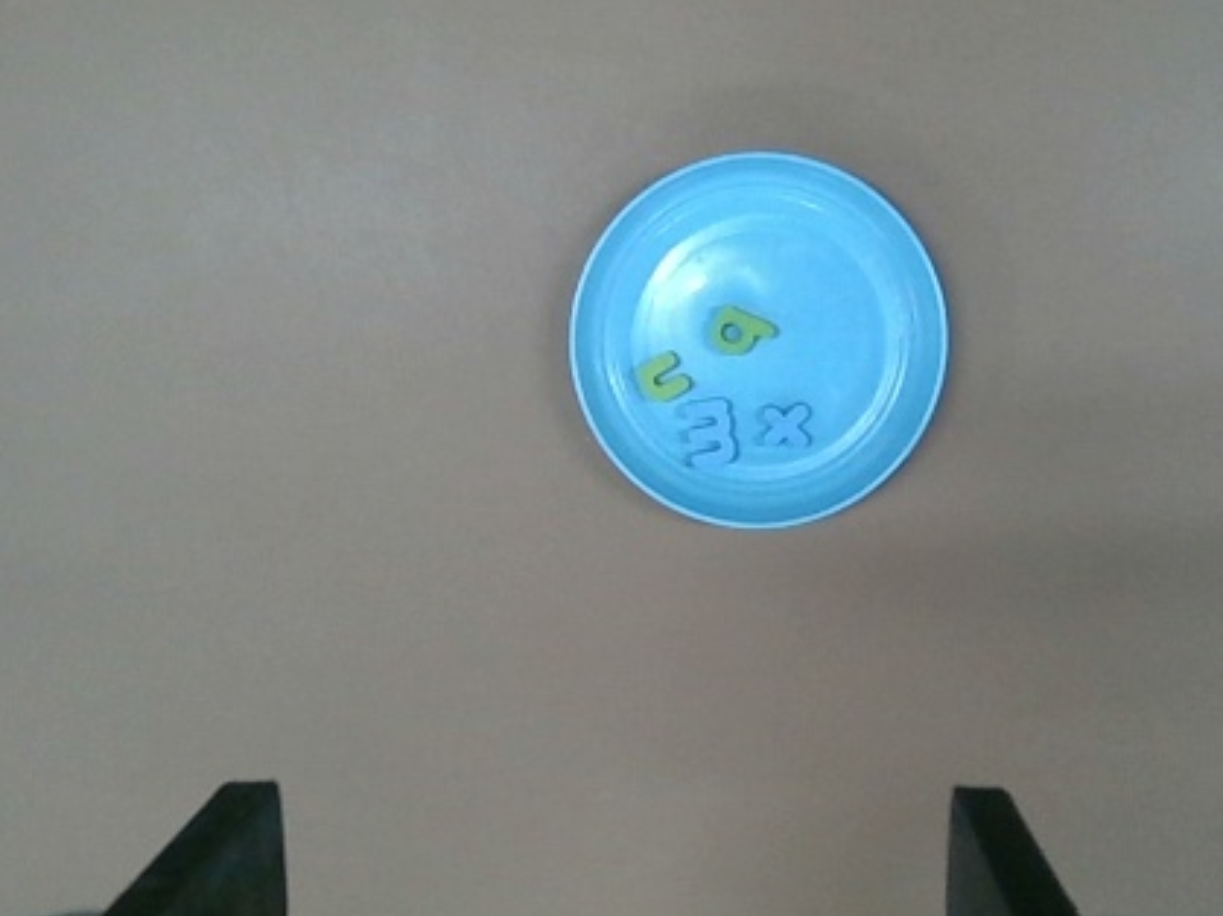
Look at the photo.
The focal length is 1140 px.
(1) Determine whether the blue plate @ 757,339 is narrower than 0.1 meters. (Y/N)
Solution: N
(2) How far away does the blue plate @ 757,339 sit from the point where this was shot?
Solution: About 61.9 centimeters
